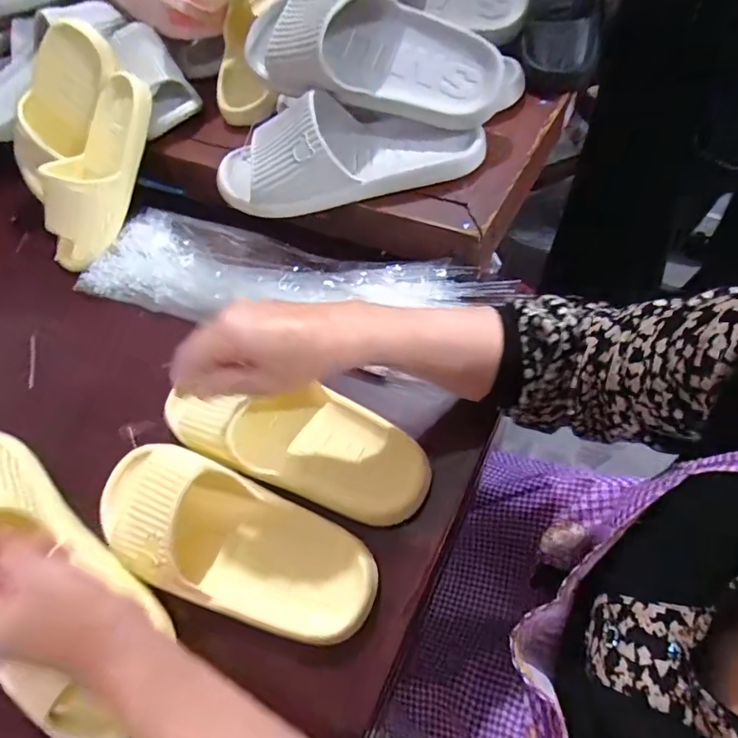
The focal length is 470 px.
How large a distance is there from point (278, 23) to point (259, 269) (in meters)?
0.250

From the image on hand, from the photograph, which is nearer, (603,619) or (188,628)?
(603,619)

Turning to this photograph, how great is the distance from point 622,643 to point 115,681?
279 mm

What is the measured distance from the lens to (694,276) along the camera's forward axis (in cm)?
122.8

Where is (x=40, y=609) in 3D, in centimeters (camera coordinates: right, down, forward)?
(-18.6, 13.7, 26.6)

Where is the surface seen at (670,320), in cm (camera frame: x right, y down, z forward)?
(18.6, -3.0, 28.8)

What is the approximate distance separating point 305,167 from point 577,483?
1.555 feet

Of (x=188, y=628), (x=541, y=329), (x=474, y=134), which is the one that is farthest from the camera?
(x=474, y=134)

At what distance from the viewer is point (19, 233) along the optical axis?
0.707 m

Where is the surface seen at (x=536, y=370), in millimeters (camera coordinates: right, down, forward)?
(126, 1, 354)

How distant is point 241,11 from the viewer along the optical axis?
0.579m

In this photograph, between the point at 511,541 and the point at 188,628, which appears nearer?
the point at 188,628

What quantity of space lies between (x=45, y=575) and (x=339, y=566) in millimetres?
193

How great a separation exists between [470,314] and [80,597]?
318 millimetres

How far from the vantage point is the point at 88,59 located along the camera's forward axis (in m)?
0.568

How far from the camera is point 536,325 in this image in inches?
13.67

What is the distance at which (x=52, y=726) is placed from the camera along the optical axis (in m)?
0.342

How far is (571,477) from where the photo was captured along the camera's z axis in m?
0.581

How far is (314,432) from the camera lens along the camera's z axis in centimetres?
42.4

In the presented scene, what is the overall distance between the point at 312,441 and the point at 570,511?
13.30 inches

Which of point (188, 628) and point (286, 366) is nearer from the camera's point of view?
point (286, 366)

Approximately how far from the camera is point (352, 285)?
0.495 meters

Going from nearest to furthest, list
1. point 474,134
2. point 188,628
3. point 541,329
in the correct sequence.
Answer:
point 541,329, point 188,628, point 474,134
